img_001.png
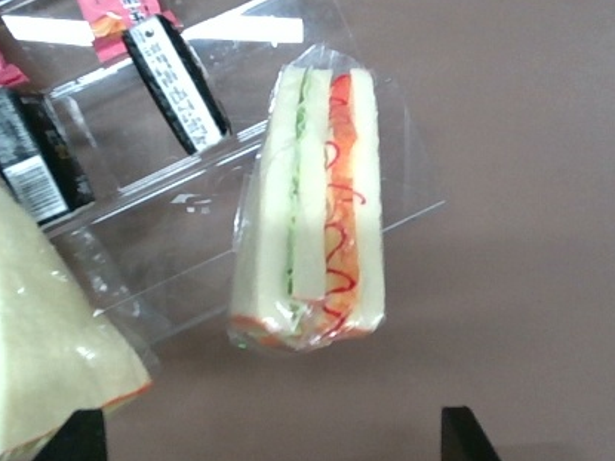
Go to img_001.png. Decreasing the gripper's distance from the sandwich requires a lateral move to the left.
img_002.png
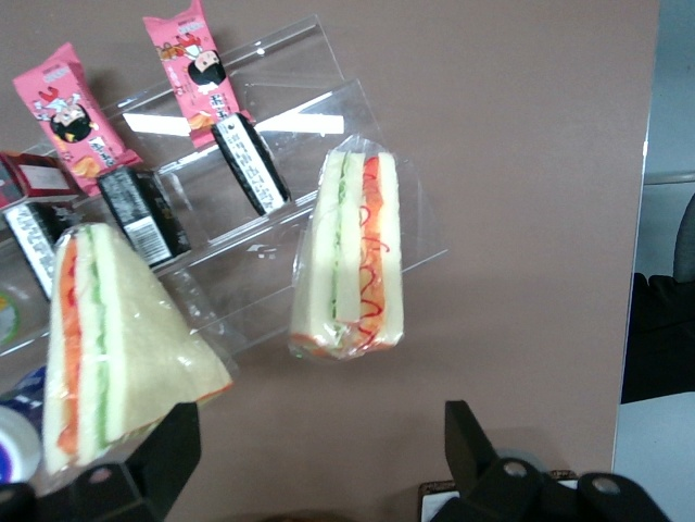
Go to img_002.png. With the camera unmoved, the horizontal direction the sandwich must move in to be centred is right.
